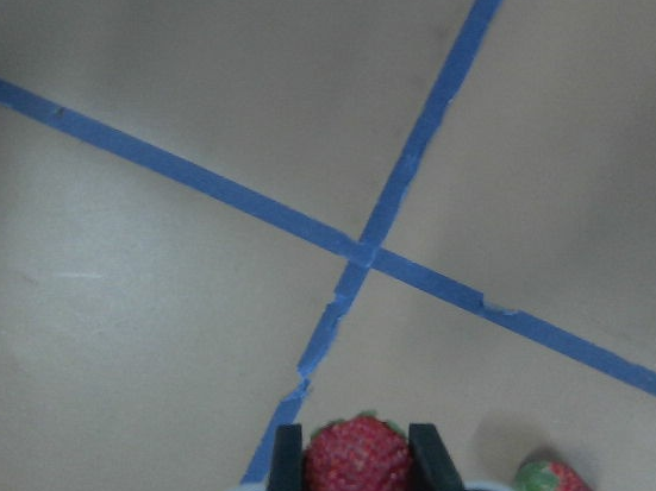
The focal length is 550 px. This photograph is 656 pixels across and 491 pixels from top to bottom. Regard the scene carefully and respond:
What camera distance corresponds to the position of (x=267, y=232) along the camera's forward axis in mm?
231

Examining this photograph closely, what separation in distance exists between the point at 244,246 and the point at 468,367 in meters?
0.111

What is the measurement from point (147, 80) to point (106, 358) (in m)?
0.122

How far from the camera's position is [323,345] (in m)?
0.241

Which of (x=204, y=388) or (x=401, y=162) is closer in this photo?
(x=401, y=162)

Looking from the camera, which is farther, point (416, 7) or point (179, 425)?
point (179, 425)

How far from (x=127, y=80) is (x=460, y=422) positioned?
0.203m

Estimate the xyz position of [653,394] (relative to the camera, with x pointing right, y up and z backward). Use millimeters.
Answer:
(143, -65, -244)

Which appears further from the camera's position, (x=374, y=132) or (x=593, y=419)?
(x=593, y=419)

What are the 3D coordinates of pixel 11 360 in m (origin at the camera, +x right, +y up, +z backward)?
(-0.143, -0.052, -0.244)

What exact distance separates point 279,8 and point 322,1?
0.65 inches

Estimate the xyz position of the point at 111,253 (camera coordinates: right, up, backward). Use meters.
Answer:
(-0.092, -0.004, -0.233)

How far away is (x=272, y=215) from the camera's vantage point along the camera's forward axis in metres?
0.229

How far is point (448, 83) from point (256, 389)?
5.99 inches

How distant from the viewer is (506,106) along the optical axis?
219 millimetres

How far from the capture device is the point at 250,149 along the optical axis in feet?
0.733

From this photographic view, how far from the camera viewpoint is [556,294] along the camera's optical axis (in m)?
0.235

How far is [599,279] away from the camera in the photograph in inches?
9.18

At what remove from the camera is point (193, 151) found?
0.735 feet

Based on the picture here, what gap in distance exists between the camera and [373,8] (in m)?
0.212

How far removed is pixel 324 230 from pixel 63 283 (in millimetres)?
115
